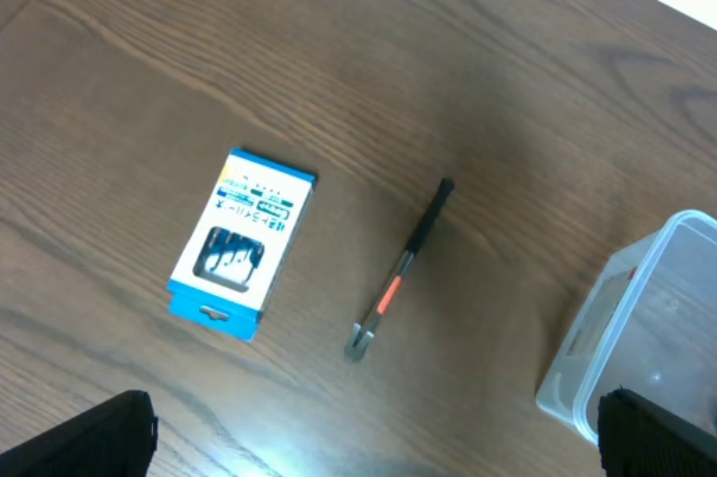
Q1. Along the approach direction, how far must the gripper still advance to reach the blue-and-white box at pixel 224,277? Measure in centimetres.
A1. Something like 25.2 centimetres.

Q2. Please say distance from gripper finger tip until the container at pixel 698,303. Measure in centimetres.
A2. roughly 43.7 centimetres

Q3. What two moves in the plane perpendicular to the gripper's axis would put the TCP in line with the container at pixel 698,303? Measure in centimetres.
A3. To line the gripper up with the container at pixel 698,303 in its own frame, it should move 29.6 centimetres to the right and 15.5 centimetres down.

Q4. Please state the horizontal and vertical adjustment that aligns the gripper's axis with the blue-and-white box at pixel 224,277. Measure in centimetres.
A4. It's 12.7 centimetres to the left and 11.1 centimetres down in the gripper's frame.

